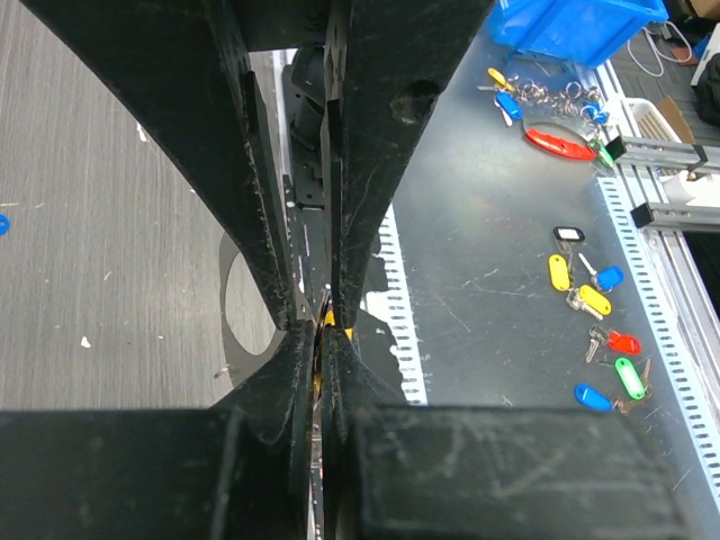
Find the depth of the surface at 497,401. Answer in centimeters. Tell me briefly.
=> The camera sees the surface at 497,401 at a depth of 52.4 centimeters.
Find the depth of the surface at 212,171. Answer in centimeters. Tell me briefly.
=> The camera sees the surface at 212,171 at a depth of 9.0 centimeters.
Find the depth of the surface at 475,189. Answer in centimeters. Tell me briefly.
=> The camera sees the surface at 475,189 at a depth of 63.4 centimeters.
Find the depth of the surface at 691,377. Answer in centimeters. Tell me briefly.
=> The camera sees the surface at 691,377 at a depth of 63.7 centimeters.
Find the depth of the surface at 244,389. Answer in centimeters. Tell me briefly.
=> The camera sees the surface at 244,389 at a depth of 9.0 centimeters.
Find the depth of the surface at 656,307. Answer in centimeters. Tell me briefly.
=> The camera sees the surface at 656,307 at a depth of 66.3 centimeters.
